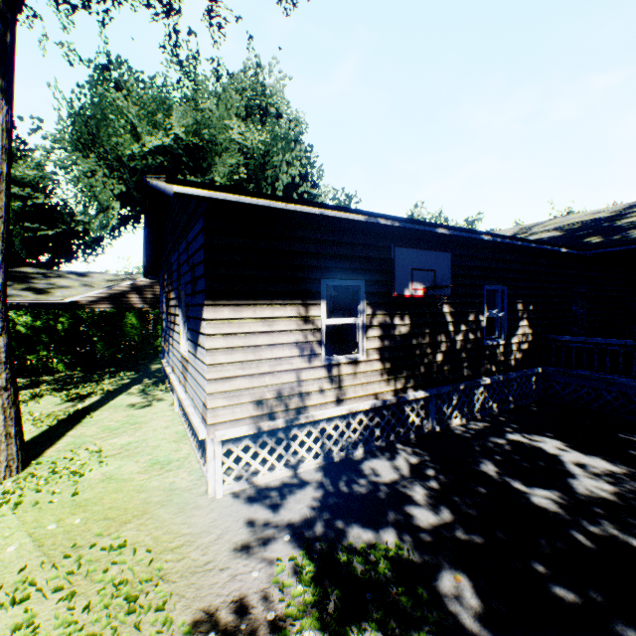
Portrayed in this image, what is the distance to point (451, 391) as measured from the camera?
8047 millimetres

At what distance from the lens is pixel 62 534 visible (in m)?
4.33

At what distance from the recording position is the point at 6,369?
5785mm

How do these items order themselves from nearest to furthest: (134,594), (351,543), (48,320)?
(134,594)
(351,543)
(48,320)

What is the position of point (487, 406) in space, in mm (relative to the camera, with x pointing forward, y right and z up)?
(8805, 4691, -2463)

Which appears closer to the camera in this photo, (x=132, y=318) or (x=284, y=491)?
(x=284, y=491)

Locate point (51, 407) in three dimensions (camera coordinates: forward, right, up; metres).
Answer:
(9.88, -8.29, -2.79)

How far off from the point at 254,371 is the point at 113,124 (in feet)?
82.1

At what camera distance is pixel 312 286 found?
5867 millimetres

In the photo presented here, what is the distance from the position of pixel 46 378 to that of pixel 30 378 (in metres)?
0.75

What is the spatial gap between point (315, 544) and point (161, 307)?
11.6 m

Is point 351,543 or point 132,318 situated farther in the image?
point 132,318

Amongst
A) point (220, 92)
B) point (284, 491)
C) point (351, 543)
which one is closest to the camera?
point (351, 543)

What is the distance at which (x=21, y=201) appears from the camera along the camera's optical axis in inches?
1362

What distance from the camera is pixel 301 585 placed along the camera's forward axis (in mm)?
3486

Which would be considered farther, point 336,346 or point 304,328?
point 336,346

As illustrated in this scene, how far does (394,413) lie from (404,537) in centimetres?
488

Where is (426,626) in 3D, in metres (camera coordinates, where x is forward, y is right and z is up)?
(3.03, 1.04, -2.94)

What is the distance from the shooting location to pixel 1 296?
575cm

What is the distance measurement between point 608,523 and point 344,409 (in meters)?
4.08

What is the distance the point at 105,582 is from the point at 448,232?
22.8 ft

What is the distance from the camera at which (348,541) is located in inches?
163

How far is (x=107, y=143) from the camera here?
848 inches
